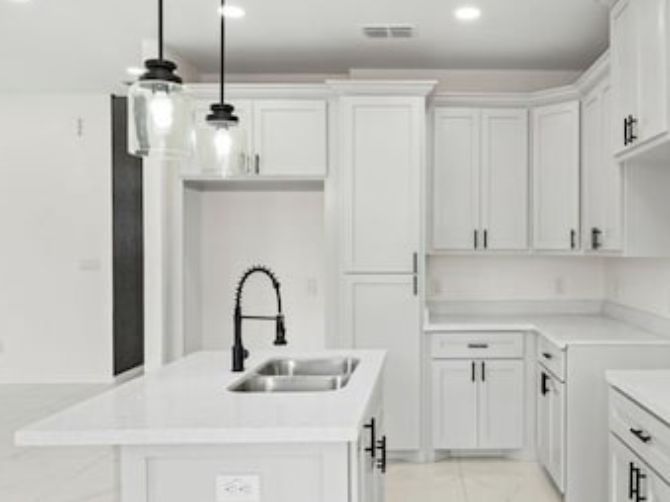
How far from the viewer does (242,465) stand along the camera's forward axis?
1.89 metres

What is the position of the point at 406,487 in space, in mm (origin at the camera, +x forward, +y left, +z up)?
(3809, -435, -1403)

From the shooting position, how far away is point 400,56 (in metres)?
4.56

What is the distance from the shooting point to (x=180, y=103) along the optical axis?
2.11m

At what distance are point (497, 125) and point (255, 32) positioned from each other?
1.70 metres

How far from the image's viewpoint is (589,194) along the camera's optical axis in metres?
3.93

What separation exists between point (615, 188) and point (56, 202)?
17.2 feet

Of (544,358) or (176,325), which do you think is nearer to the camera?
(544,358)

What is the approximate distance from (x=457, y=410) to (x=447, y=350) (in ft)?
1.29

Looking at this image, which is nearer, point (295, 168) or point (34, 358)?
point (295, 168)

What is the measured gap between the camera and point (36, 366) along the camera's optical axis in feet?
21.8

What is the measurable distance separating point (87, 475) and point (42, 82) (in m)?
3.58

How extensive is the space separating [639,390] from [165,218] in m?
3.41

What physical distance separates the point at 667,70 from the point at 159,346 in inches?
140

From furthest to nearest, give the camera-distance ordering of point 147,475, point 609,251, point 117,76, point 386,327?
point 117,76 → point 386,327 → point 609,251 → point 147,475

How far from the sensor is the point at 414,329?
4198 mm

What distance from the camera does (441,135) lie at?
4462mm

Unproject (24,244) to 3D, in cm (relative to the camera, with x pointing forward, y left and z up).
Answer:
(665, 287, 7)

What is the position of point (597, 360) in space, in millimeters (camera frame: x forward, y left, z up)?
(3260, -1400, -584)

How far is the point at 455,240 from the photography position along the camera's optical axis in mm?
4452

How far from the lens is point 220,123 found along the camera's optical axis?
2587 mm

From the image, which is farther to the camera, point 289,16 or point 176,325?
point 176,325

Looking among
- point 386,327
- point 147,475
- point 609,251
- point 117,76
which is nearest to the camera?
point 147,475
